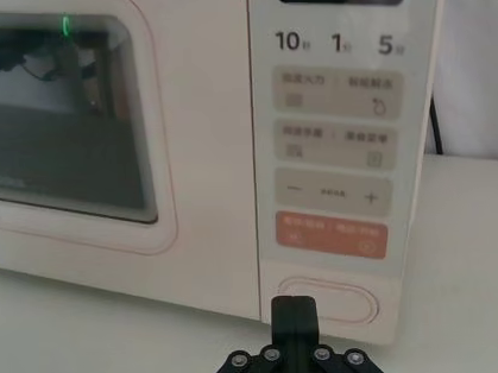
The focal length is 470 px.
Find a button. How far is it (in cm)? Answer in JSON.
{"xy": [308, 189], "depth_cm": 23.2}
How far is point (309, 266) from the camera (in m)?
0.253
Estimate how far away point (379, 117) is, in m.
0.207
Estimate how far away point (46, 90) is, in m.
0.253
